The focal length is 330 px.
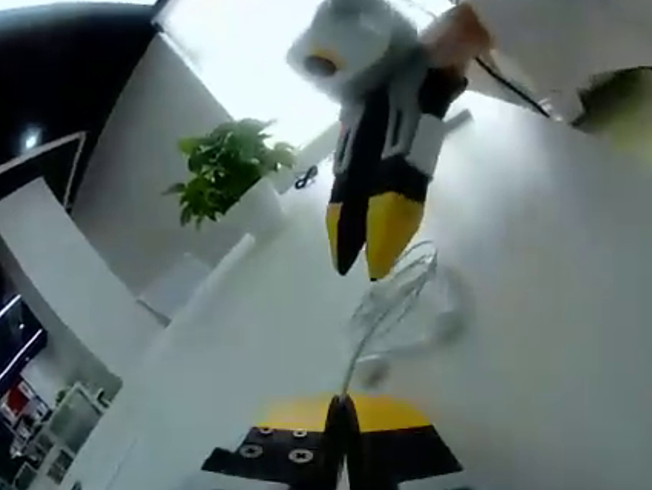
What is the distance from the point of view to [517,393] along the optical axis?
0.09m

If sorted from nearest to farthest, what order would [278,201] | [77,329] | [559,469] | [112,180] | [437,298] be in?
[559,469] → [437,298] → [278,201] → [77,329] → [112,180]

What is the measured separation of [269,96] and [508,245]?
228.6 cm

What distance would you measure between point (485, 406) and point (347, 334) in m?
0.11

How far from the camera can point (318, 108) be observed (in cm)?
209.7

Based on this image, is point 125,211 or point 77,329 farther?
point 125,211

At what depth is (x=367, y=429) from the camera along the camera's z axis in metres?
0.08

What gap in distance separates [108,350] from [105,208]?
1.58 m

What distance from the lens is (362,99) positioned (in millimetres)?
211

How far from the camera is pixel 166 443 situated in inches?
9.11

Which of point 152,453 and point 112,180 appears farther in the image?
point 112,180

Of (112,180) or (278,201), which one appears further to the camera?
(112,180)

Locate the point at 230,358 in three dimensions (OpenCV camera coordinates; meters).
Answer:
(-0.096, 0.114, 0.299)

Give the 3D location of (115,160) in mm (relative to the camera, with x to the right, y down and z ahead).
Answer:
(-2066, -818, 2586)

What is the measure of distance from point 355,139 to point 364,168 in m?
0.02

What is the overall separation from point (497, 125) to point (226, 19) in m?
2.38

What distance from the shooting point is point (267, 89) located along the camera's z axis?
6.867 feet

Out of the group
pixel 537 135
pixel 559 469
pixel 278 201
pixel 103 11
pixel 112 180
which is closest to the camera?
pixel 559 469

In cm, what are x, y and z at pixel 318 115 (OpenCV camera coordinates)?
(-5.6, -90.1, 212.7)

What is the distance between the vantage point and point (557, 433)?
6.6cm

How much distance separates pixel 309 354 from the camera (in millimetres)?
210

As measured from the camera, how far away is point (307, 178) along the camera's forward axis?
1.25 m

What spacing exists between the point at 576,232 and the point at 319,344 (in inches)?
6.71
